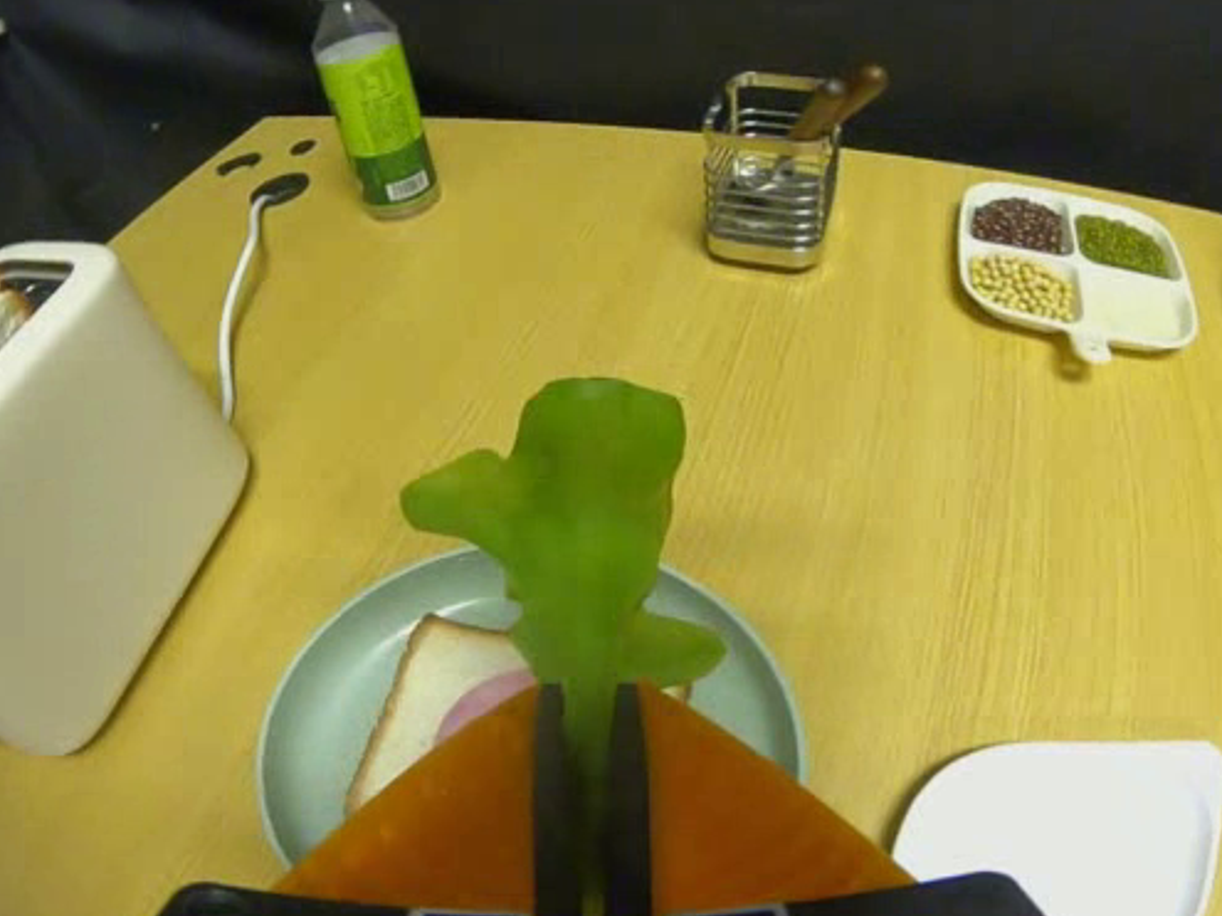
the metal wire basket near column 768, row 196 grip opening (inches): 3.2
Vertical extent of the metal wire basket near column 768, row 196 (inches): 4.1
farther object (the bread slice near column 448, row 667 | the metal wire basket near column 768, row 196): metal wire basket
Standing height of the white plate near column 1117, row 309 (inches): 0.9
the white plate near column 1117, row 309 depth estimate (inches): 16.3
